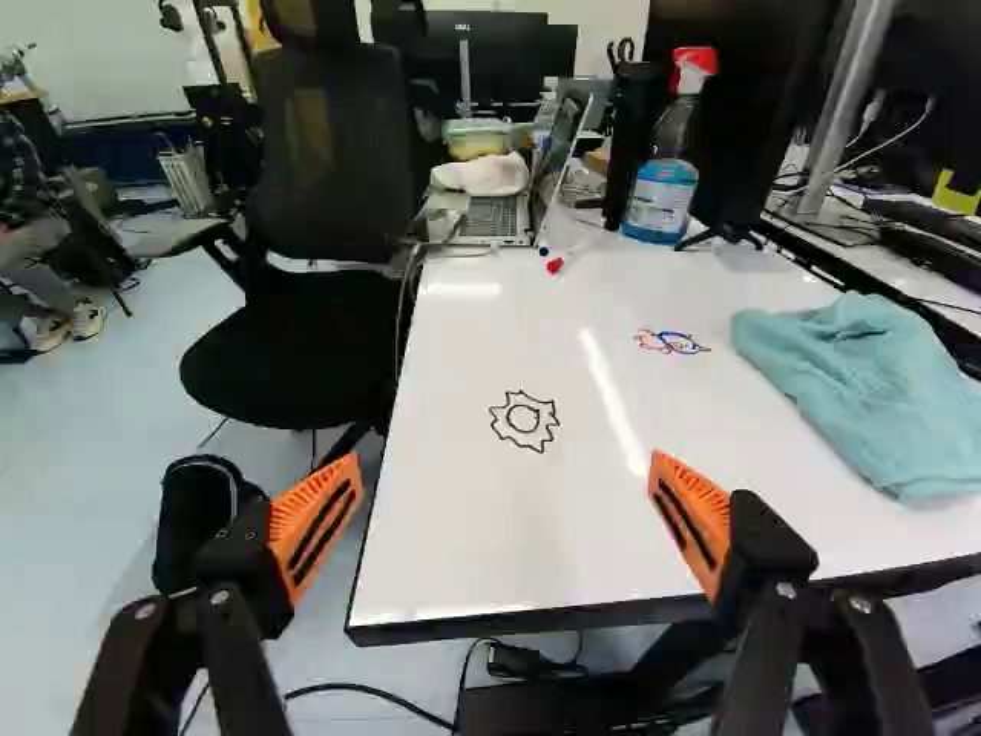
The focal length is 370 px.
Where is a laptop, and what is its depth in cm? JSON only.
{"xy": [494, 220], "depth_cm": 70.6}
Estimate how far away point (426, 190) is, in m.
0.842
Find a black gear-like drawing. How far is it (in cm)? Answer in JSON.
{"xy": [524, 419], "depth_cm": 32.0}
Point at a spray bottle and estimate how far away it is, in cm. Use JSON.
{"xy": [662, 201], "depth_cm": 61.4}
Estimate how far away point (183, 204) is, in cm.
294.5
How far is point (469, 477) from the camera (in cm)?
27.4
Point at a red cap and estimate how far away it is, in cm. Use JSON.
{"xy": [555, 266], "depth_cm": 55.4}
